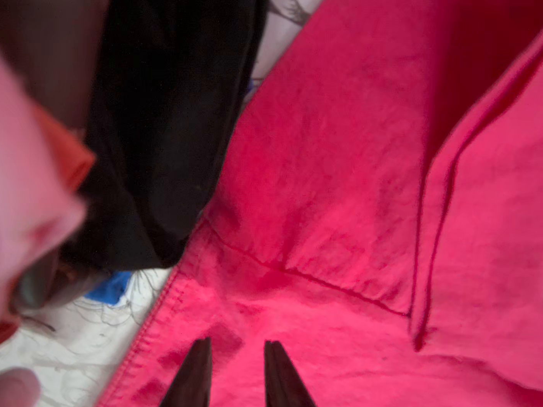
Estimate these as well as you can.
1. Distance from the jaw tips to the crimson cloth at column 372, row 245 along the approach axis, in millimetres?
Estimated 36 millimetres.
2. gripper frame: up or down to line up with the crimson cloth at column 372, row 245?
Move the gripper up.
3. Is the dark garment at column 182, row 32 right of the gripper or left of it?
I'm going with left.
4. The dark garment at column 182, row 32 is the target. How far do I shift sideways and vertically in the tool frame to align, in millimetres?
It's 17 millimetres left and 97 millimetres up in the gripper's frame.
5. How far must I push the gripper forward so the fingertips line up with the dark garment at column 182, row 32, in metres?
I'd say 0.029 metres.
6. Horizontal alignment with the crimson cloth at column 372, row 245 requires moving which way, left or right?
Right, judging by the image.
